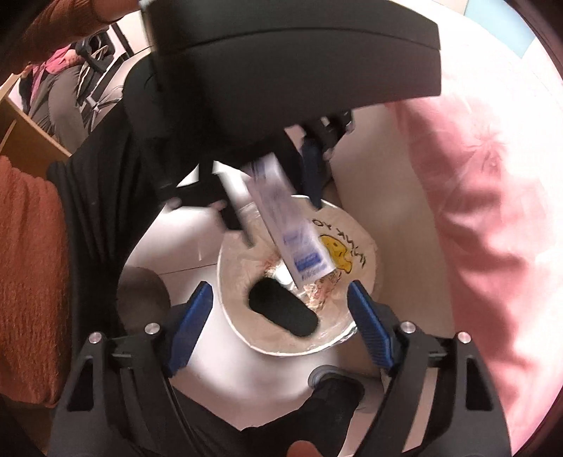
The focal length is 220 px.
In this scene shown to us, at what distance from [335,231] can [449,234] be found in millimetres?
280

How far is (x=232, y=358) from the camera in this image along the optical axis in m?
0.535

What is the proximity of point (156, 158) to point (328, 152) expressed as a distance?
0.113 metres

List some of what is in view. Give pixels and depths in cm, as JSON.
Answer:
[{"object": "wrapper", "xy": [340, 253], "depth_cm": 43.1}]

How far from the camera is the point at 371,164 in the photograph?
0.360m

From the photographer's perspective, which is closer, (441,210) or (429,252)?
(441,210)

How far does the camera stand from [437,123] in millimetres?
100

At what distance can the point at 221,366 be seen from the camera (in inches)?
20.87

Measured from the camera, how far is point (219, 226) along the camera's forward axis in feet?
2.129

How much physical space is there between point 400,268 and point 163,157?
368mm

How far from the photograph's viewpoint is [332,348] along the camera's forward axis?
1.689 feet

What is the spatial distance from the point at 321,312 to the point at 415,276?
9.08 inches

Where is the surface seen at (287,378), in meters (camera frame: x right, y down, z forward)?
(0.023, 0.417, 0.504)

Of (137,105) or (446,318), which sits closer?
(137,105)

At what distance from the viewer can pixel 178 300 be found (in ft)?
1.957

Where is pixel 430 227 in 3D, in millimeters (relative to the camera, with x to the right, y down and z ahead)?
(190, -4, 223)

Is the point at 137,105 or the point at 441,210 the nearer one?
the point at 137,105

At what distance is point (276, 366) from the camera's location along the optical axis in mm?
518
